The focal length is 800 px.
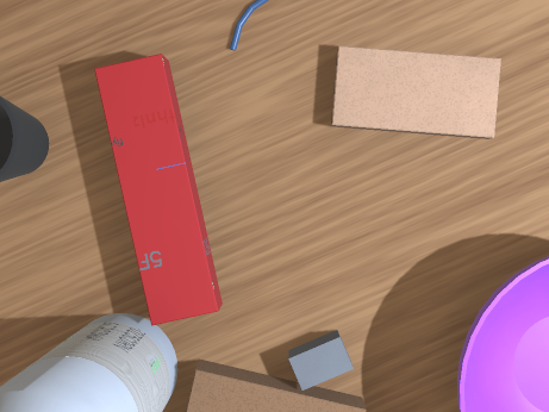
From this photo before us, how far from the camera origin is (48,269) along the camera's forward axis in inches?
24.72

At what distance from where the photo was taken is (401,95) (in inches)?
23.56

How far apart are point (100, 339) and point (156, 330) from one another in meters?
0.09

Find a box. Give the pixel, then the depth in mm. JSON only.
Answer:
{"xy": [158, 188], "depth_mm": 585}

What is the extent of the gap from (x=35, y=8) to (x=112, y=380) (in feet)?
1.03

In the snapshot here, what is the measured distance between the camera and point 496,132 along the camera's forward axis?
0.62 m

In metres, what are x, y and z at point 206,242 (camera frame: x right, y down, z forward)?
(-0.051, 0.028, 0.608)

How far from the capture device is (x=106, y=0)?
24.42 inches

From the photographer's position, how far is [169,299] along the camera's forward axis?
58.8cm

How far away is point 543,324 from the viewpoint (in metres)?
0.62

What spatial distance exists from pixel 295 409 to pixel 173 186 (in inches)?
7.35

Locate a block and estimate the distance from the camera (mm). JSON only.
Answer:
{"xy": [319, 360], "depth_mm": 596}

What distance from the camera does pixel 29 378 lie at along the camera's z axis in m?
0.42

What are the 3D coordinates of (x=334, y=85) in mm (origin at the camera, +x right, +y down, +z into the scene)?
(46, -93, 618)

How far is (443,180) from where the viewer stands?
2.034ft
